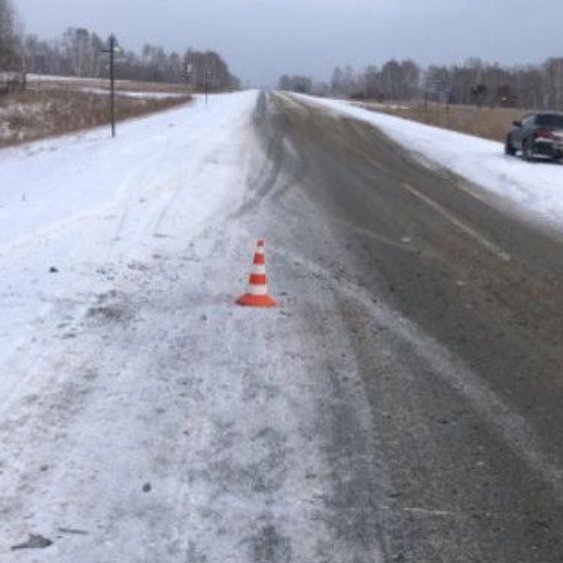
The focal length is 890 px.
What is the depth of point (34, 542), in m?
3.783
